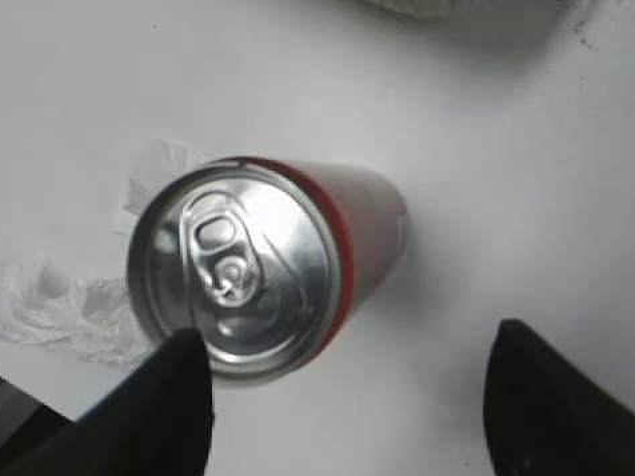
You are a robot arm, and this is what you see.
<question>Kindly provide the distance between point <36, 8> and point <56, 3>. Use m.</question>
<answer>0.011</answer>
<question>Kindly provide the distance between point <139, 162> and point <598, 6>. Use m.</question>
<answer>0.207</answer>
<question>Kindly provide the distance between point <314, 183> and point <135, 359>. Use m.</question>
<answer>0.183</answer>
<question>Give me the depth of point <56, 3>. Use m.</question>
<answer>0.319</answer>
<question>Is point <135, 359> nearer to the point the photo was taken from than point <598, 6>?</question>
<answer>nope</answer>
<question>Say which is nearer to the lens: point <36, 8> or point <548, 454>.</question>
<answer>point <548, 454></answer>
